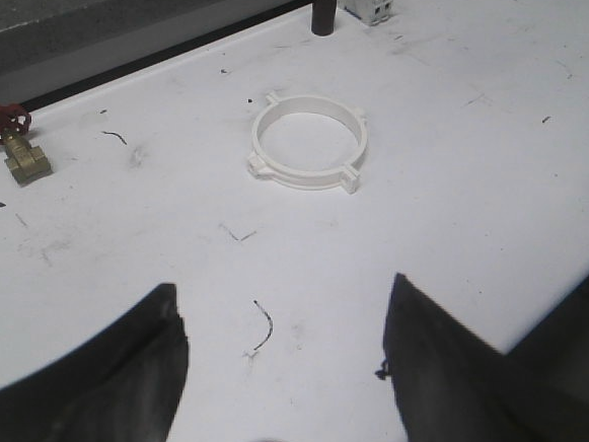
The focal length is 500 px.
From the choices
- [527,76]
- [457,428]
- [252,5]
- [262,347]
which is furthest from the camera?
[252,5]

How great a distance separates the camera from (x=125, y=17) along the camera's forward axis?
1.742 ft

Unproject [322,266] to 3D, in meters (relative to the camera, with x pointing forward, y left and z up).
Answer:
(0.429, -0.024, -0.039)

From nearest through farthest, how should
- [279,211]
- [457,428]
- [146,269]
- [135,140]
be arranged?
[457,428], [146,269], [279,211], [135,140]

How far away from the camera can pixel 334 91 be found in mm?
578

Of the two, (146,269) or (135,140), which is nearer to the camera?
(146,269)

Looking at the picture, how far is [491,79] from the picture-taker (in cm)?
60.0

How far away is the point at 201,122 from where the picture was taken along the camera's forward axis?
1.763 ft

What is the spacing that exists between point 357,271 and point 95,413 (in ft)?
1.195

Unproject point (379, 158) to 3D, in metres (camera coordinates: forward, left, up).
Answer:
(0.512, -0.088, 0.064)

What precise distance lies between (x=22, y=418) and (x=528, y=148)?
0.552m

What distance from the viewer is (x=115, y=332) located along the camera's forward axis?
0.294 feet

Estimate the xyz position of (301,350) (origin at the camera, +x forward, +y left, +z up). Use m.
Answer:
(0.382, -0.005, -0.098)

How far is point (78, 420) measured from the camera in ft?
0.222

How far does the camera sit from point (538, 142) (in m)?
0.534

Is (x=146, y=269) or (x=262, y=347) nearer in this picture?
(x=262, y=347)

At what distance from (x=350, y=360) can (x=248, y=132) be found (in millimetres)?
267

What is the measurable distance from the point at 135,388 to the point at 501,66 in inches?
25.29

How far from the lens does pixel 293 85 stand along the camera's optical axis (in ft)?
1.913

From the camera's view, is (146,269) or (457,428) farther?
(146,269)

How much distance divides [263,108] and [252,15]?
0.183 m

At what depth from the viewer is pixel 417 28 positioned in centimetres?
66.5

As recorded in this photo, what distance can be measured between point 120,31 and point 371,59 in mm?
298
